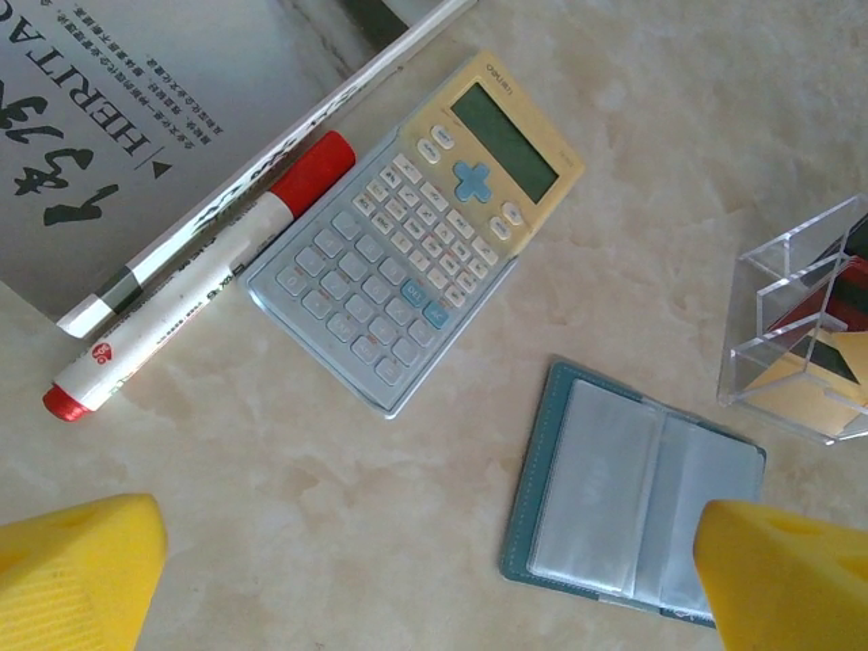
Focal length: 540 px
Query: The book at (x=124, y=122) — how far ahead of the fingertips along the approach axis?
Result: 106 mm
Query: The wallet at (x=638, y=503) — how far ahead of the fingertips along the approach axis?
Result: 133 mm
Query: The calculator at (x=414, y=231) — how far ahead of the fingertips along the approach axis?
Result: 150 mm
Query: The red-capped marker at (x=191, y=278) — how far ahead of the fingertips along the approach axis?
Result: 109 mm
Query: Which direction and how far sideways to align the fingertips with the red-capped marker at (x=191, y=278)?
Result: left 85 mm
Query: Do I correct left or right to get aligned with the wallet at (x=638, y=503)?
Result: right
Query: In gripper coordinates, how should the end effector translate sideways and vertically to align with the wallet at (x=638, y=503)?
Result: right 105 mm; down 124 mm
